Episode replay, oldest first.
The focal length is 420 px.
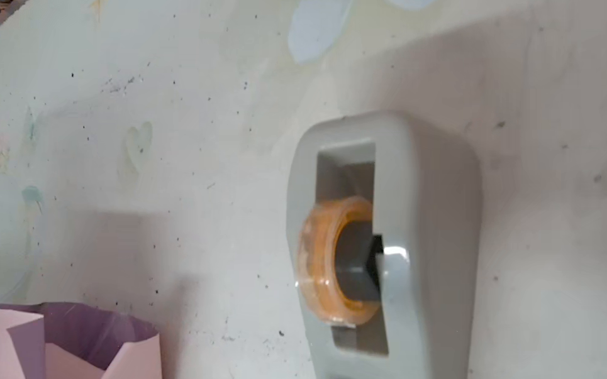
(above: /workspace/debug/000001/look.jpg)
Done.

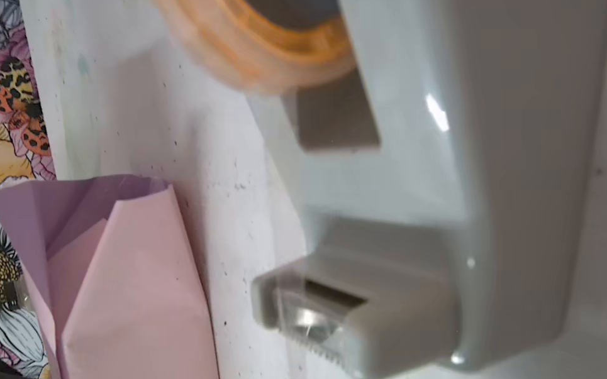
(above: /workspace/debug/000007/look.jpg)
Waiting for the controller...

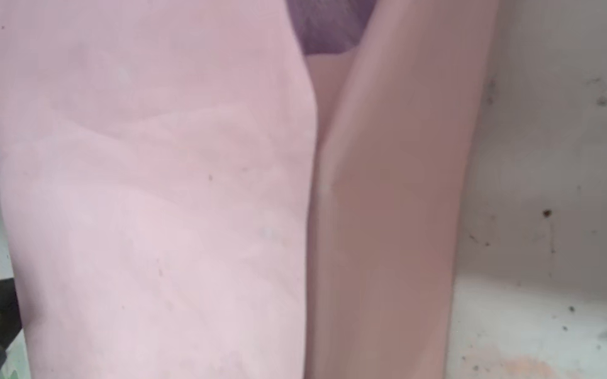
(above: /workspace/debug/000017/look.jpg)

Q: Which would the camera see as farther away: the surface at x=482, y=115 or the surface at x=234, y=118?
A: The surface at x=482, y=115 is further away.
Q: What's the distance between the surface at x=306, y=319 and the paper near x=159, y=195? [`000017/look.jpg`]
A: That's roughly 1.7 in.
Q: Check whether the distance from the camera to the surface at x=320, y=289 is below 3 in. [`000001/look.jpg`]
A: No.
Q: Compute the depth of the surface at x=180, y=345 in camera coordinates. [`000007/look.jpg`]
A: The depth is 8.6 in.
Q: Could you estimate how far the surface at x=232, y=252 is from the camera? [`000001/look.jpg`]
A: It's about 9.5 in away.
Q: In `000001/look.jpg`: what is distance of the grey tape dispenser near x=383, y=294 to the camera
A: It's 5.2 in away.
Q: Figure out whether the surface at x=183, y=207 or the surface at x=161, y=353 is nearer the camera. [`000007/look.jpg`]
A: I'd say the surface at x=161, y=353.
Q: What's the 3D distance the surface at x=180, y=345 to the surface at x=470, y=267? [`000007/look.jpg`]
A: I'd say 7.5 in.
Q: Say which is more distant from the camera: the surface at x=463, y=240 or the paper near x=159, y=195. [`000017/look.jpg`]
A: The surface at x=463, y=240 is farther.
